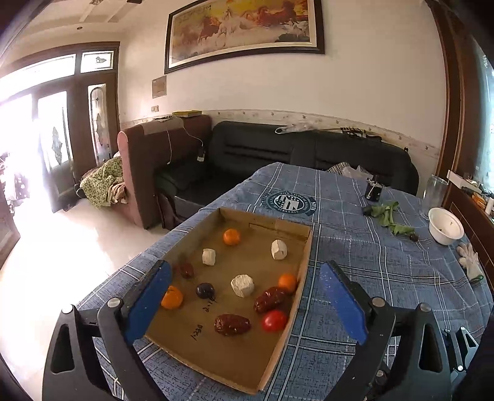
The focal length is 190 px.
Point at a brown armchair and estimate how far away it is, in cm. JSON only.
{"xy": [144, 172], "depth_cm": 133.9}
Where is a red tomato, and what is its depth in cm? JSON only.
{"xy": [274, 321], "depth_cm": 19.9}
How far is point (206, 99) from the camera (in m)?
1.797
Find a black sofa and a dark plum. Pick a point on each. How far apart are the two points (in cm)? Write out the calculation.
Black sofa: at (277, 154), depth ≈ 145.3 cm
Dark plum: at (205, 289), depth ≈ 24.4 cm
Difference across the image ≈ 61.7 cm
Depth difference = 145.3 - 24.4 = 120.9 cm
Total distance = √(difference across the image² + depth difference²) = √(61.7² + 120.9²) = 135.7 cm
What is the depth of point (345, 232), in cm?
39.9
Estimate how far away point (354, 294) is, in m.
0.071
